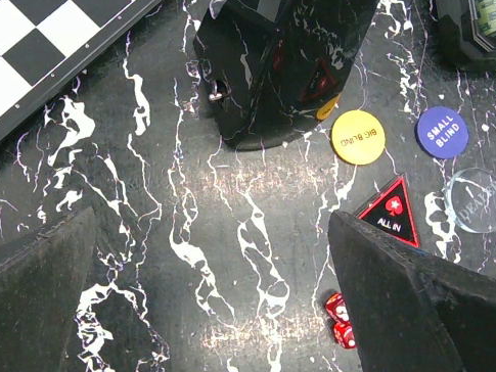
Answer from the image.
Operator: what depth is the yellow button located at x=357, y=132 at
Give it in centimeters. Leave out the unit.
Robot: 34.6
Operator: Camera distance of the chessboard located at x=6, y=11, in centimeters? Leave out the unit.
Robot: 31.4
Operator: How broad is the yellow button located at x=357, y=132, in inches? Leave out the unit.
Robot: 1.9
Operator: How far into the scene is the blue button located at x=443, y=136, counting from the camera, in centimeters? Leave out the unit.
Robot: 35.3
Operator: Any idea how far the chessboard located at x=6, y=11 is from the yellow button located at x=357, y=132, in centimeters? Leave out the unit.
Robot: 30.5
